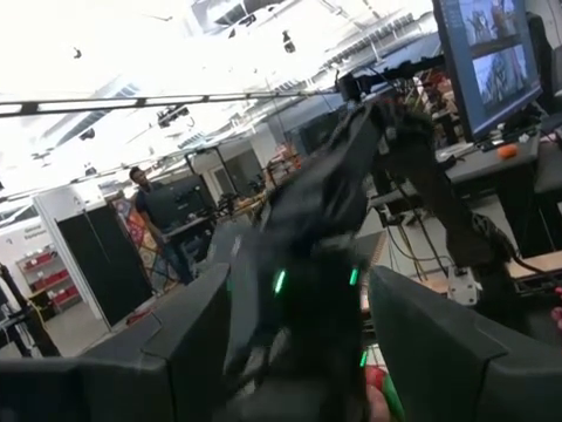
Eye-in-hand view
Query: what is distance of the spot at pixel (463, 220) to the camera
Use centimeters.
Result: 58.6 cm.
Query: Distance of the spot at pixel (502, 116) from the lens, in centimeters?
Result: 105.5 cm.
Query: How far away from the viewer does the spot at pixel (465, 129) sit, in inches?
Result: 36.4 in.
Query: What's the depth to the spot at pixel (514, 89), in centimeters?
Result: 113.7 cm.
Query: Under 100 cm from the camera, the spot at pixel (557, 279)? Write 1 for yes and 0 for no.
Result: 1
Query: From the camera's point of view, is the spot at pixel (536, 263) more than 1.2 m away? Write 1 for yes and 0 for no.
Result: 0
